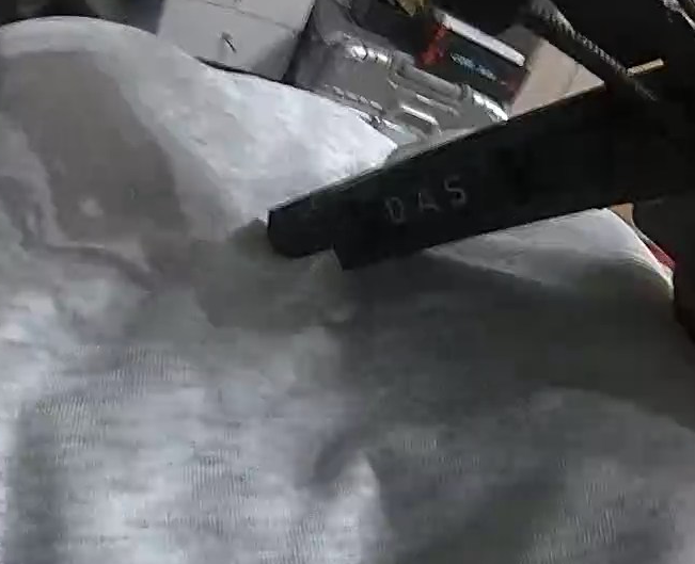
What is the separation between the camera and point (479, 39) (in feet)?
4.398

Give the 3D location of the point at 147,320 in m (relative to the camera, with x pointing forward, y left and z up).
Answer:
(0.136, 0.042, -0.008)

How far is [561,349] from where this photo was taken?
0.150 metres

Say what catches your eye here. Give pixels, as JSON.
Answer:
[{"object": "folded light grey sweatshirt", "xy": [227, 424]}]

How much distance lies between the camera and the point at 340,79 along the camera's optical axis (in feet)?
4.452

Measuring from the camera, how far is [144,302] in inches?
5.46

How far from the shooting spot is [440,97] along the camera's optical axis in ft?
4.521

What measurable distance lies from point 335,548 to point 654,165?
86mm

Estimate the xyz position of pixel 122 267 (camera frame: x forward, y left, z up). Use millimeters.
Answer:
(142, 50, 4)

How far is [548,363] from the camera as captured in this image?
14.7cm

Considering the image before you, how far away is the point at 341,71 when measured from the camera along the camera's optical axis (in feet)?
4.421

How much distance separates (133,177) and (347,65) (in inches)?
49.87

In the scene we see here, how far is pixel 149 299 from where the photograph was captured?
14.0 cm

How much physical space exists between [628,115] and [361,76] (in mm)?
1322
